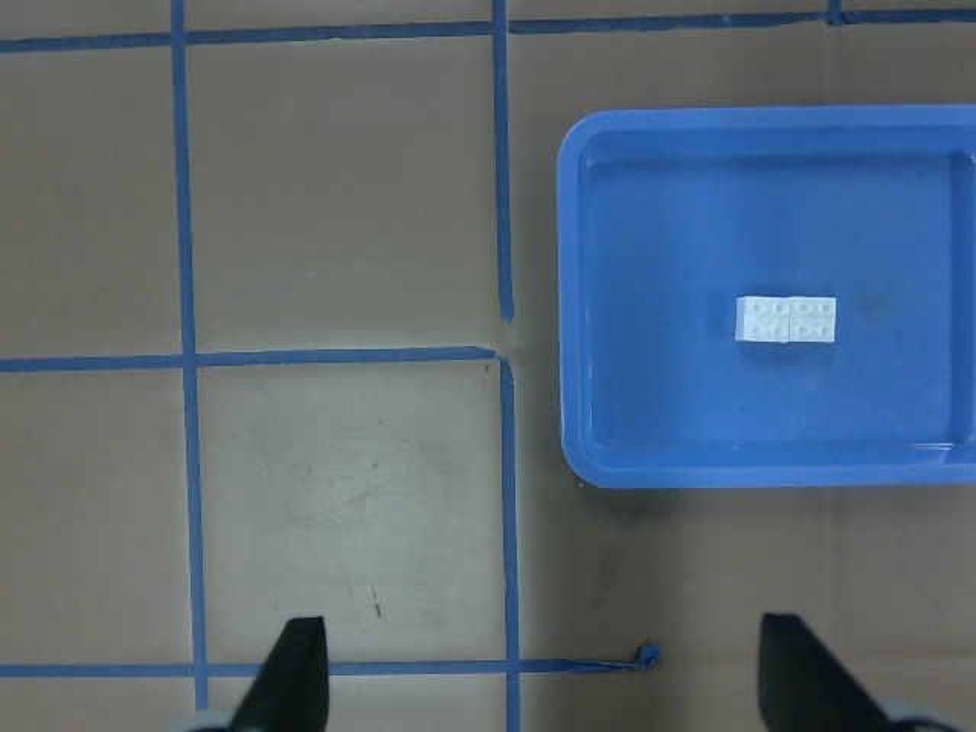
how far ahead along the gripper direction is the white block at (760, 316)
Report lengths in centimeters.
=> 35.5 centimeters
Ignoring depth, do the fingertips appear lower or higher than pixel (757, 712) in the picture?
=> higher
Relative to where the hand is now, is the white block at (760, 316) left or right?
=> right
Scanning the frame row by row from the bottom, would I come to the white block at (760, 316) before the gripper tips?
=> no
